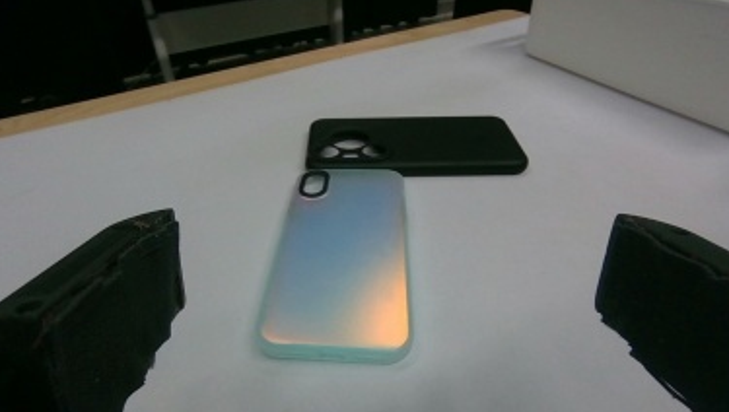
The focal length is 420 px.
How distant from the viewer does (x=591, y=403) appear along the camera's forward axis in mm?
181

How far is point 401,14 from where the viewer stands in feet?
8.643

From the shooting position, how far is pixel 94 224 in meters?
0.266

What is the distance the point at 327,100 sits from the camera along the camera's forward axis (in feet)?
1.350

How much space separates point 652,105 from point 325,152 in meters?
0.315

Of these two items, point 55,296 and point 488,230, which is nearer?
point 55,296

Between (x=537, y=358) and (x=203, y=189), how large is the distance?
23.5 centimetres

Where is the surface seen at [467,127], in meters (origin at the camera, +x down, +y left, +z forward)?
(-0.064, -0.084, 0.348)

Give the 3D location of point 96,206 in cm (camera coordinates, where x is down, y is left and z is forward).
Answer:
(0.1, 18.3, 28.0)

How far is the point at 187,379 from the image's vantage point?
0.185 m

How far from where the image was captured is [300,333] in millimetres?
196

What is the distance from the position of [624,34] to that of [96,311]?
0.473 m

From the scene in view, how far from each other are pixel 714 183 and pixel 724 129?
3.49 inches

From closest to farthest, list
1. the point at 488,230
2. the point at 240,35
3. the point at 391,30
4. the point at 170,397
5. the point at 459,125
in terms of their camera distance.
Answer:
the point at 170,397 < the point at 488,230 < the point at 459,125 < the point at 240,35 < the point at 391,30

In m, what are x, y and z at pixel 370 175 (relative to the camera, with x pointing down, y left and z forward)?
(-0.021, -0.004, 0.293)

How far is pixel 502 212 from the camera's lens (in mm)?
279

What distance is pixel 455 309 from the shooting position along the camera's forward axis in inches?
8.58

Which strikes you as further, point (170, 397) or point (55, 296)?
point (170, 397)

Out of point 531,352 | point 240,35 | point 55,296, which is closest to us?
point 55,296

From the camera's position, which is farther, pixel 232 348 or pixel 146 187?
pixel 146 187

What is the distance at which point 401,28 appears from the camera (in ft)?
8.814

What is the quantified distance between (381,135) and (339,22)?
5.640 ft

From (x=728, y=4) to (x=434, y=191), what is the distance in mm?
267
